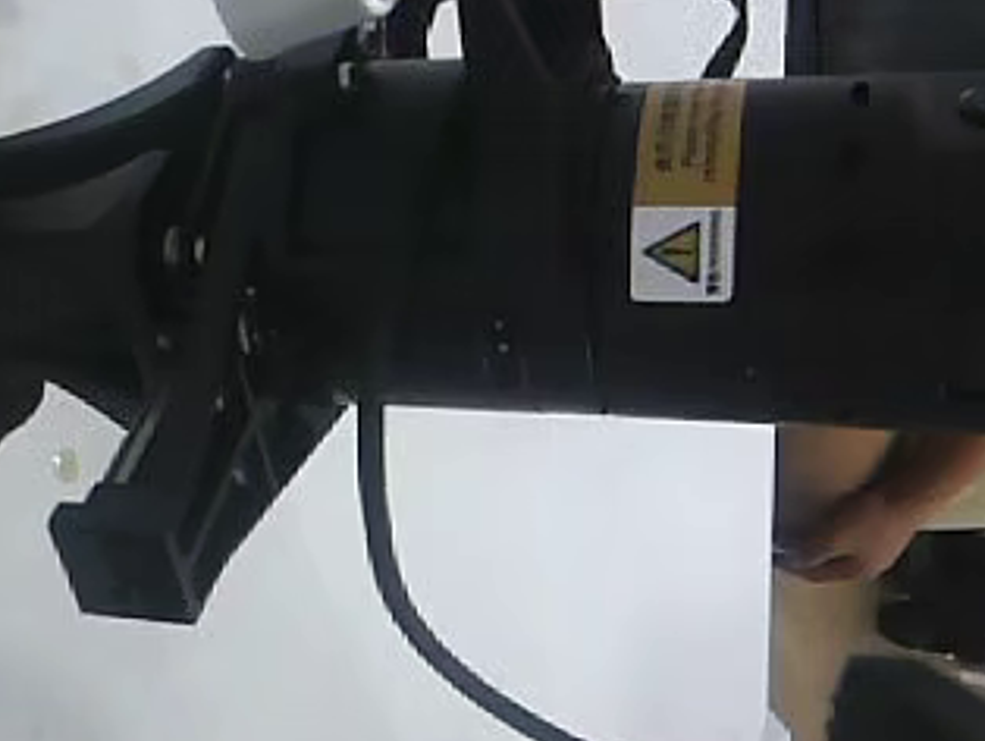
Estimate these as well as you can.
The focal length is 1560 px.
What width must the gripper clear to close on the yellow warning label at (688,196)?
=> roughly 0.014 m
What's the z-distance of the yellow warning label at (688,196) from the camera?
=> roughly 0.218 m
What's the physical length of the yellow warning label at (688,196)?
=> roughly 0.032 m
